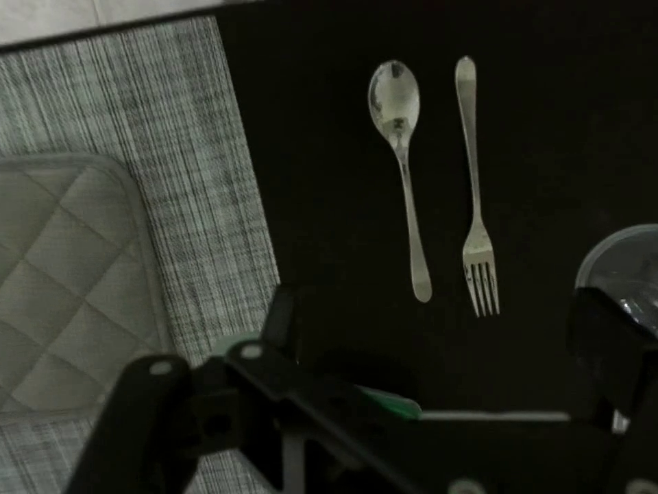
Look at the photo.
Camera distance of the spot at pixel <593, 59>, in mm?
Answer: About 324 mm from the camera.
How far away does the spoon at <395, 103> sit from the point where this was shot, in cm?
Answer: It's 33 cm away.
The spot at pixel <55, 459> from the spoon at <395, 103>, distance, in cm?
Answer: Around 41 cm.
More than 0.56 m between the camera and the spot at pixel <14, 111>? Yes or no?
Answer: no
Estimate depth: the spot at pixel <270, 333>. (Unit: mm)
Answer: 127 mm or so.
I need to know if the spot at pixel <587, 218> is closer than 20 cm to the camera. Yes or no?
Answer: no
